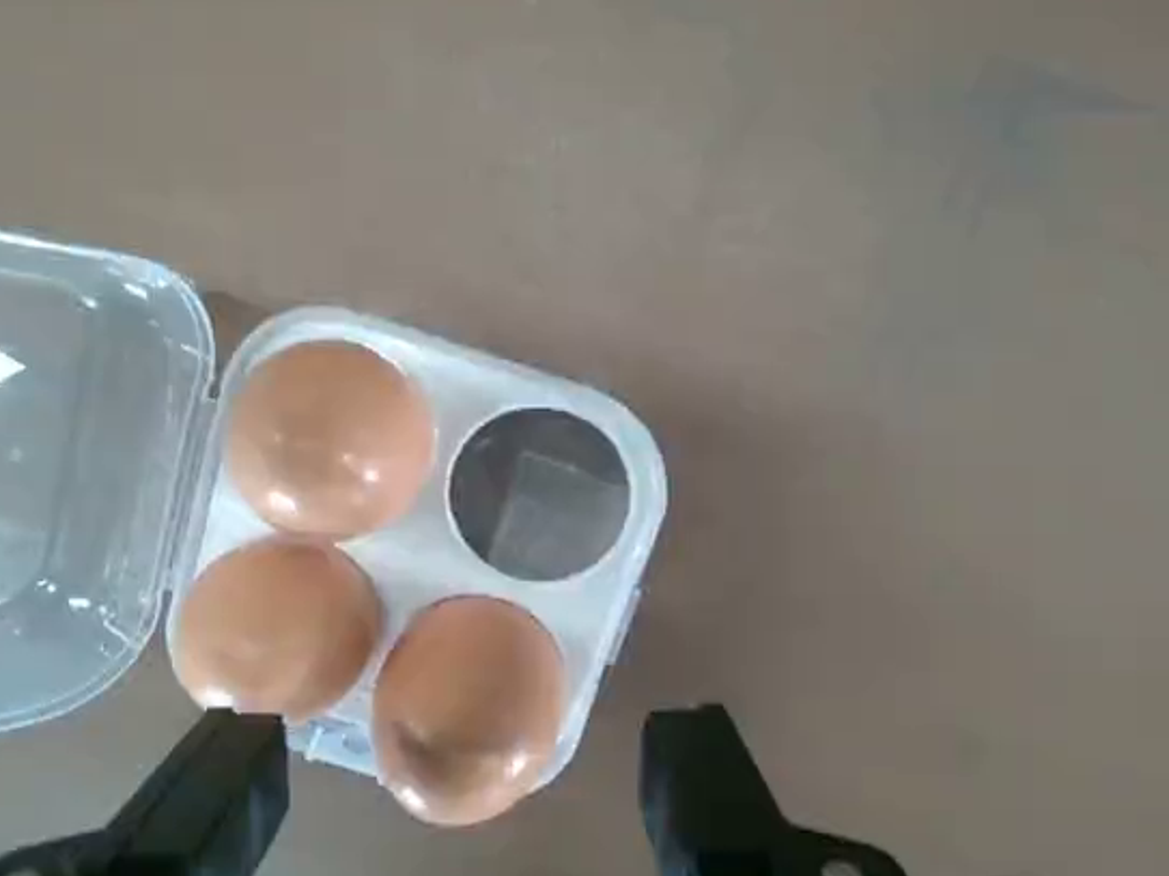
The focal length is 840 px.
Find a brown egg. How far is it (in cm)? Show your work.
Pixel: (470, 681)
Opposite edges: (469, 597), (469, 823)
Size in the image = 823 - 597 = 226 px
Physical size: about 4.8 cm
Distance from the camera = focal length * physical size / size in the image = 840 * 4.8 / 226 = 17.8 cm
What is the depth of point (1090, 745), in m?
0.227
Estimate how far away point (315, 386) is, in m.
0.167
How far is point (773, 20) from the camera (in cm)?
19.4
